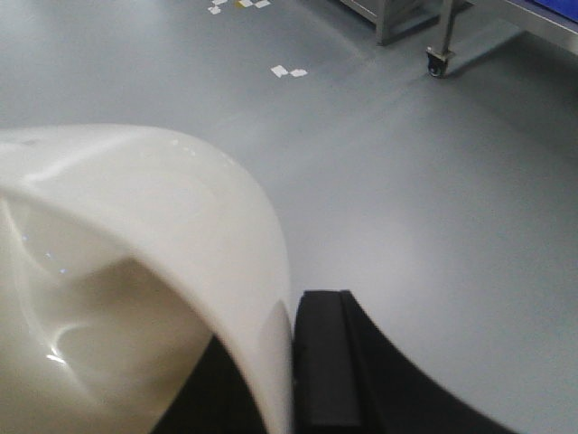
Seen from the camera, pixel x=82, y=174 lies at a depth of 14.7 cm.
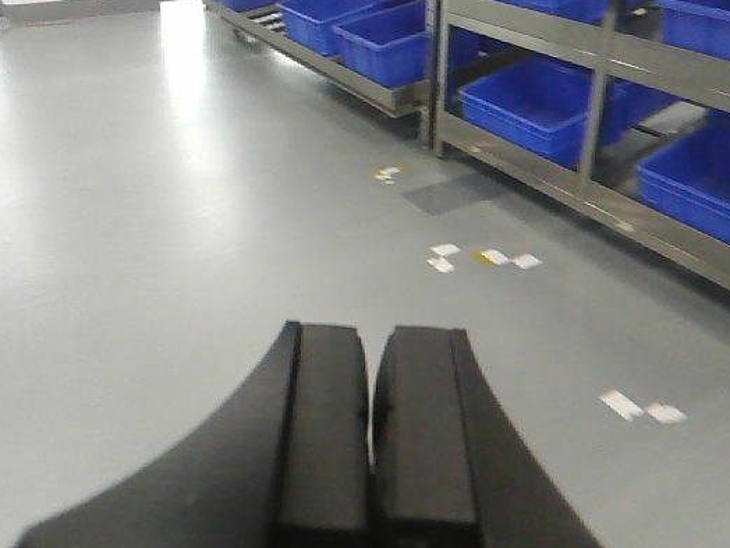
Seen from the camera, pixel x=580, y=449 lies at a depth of 133.7 cm.
